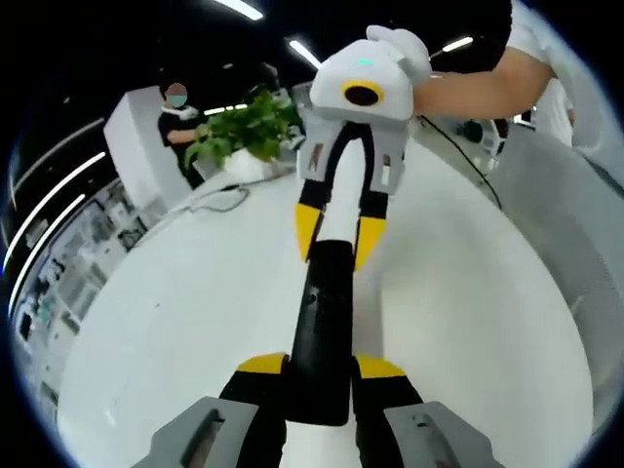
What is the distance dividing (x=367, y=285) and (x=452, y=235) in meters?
0.14

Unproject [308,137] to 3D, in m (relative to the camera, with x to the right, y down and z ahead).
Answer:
(-0.012, -0.095, 0.157)

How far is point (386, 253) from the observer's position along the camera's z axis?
0.805 ft

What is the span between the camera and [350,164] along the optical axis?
544 mm

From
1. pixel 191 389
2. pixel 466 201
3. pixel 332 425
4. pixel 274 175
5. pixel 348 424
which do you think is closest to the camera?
pixel 332 425

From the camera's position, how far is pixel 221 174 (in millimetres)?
1056

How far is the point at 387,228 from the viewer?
28.1 cm

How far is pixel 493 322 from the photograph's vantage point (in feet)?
0.44

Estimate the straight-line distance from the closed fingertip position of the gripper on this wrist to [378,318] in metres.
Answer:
0.08

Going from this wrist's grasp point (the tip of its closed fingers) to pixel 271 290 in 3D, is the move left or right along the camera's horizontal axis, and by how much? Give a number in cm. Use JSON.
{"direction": "left", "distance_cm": 6.0}

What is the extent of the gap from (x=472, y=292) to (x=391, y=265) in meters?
0.10

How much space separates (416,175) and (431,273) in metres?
0.29

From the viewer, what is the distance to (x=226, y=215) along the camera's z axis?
1.595ft

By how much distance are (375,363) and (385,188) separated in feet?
0.43

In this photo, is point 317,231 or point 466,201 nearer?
point 317,231

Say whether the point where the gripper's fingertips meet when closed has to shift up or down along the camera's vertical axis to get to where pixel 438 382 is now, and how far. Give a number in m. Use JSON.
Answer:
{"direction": "down", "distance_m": 0.053}

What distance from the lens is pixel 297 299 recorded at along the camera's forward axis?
0.731 ft

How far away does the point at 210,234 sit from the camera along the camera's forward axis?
426mm

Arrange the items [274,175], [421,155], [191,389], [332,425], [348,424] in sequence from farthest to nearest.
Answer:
[274,175] > [421,155] > [191,389] > [348,424] > [332,425]

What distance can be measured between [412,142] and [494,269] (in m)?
0.63

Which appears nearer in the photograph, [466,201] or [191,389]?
[191,389]

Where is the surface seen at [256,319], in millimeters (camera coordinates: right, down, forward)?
(-74, 78, 214)

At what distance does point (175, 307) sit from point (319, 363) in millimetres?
280

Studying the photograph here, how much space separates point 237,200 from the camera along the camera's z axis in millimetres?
561

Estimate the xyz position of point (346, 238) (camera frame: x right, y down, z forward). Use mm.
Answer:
(33, -16, 289)

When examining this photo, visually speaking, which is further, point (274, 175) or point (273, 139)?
point (274, 175)

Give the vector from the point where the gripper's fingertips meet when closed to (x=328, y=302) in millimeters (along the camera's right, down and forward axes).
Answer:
(6, -16, 8)
